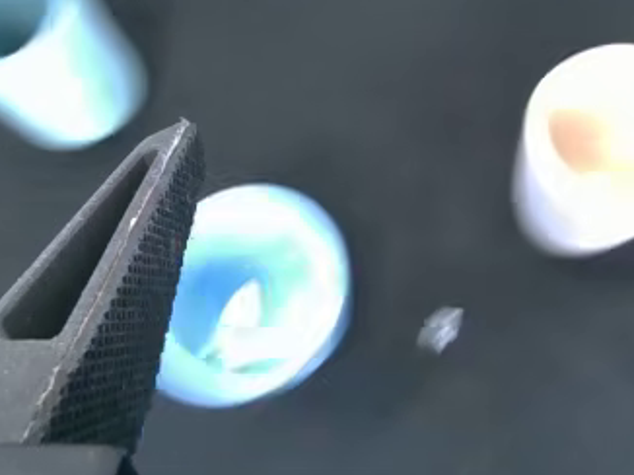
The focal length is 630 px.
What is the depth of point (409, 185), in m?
0.358
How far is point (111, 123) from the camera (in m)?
0.368
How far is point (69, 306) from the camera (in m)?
0.085
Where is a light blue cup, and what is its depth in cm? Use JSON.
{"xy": [240, 287], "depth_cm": 28.3}
